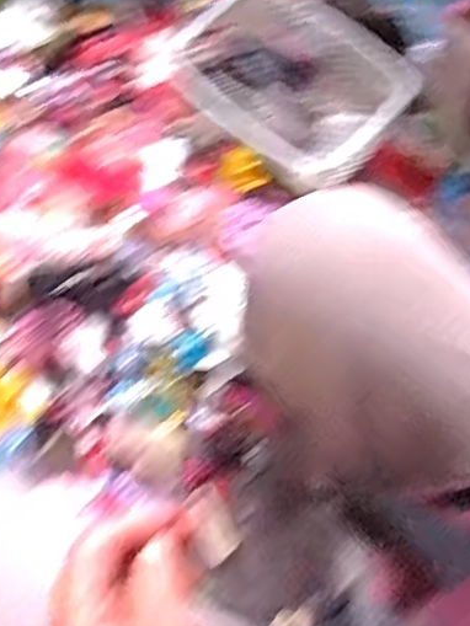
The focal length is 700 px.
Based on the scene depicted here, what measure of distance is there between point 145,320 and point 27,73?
42.4cm

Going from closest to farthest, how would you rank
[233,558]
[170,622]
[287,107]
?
[170,622]
[233,558]
[287,107]

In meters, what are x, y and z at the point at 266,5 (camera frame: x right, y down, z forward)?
(0.044, -0.436, 0.953)

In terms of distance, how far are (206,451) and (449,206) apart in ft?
1.35

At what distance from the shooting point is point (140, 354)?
2.667 feet

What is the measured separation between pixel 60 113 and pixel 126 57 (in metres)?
0.12

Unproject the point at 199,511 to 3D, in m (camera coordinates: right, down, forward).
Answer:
(-0.037, 0.214, 0.803)

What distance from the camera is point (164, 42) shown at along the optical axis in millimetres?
993

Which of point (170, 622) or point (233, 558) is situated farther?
point (233, 558)

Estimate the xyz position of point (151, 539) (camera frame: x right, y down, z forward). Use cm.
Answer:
(-3.6, 10.0, 32.9)

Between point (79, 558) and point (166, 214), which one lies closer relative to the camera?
point (79, 558)

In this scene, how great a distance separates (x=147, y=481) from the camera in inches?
31.74

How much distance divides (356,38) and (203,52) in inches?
8.63

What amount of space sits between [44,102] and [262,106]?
0.31 metres

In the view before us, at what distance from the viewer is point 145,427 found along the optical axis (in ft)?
2.69

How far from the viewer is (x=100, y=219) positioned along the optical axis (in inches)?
33.59

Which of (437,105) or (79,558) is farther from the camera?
(437,105)

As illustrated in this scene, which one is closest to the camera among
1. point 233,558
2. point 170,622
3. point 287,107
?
point 170,622

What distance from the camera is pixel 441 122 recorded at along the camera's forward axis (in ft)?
2.81

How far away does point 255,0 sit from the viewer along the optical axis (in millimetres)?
952

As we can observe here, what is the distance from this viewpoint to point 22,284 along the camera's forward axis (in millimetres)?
800

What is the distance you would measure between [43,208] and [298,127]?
0.35 metres

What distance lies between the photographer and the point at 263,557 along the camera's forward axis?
805 millimetres
